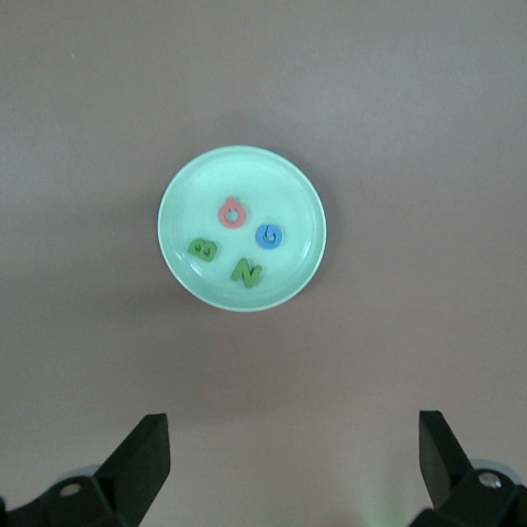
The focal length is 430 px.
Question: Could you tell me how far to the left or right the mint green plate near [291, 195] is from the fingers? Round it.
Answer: 2 centimetres left

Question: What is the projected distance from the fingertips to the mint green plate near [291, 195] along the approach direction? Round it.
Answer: 37 centimetres

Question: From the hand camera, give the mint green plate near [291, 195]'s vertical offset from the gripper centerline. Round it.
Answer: 10 centimetres up

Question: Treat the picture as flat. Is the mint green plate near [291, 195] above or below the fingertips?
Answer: above

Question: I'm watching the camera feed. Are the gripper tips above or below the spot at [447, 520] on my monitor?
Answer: above

